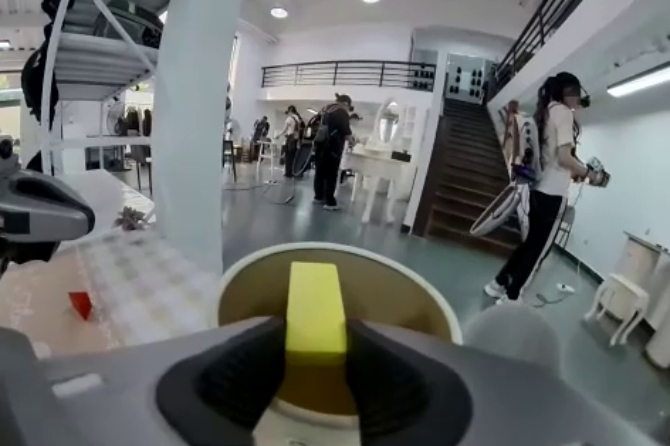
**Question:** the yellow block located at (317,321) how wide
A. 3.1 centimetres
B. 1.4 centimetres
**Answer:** A. 3.1 centimetres

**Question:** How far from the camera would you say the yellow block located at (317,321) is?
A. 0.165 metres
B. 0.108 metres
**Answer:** B. 0.108 metres

